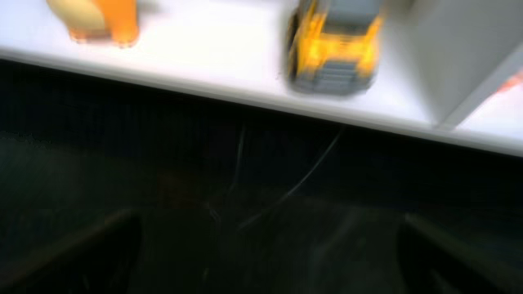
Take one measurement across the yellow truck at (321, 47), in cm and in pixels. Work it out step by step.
Real size ≈ 6.9 cm
Endpoints: (288, 47), (377, 47)
Size in pixels = 377 - 288 = 89 px
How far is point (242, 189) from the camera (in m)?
0.269
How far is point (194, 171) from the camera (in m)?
0.278
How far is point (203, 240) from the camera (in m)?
0.237
